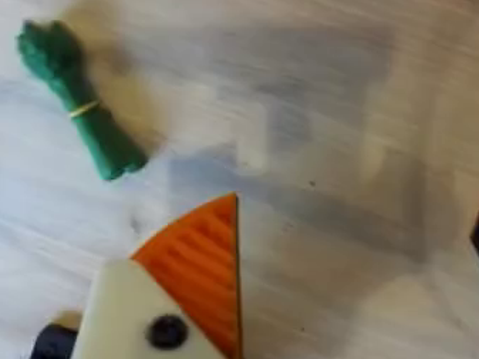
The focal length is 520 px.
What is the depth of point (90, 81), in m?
0.323
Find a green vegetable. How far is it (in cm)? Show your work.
Position in the image: (80, 99)
Edges: (30, 19), (133, 172)
Apparent size = sqrt((133 - 30)^2 + (172 - 19)^2) = 184 px
True size: about 10.6 cm
Distance from the camera = focal length * true size / apparent size = 520 * 10.6 / 184 = 30.0 cm
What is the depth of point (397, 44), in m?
0.322
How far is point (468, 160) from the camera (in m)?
0.334
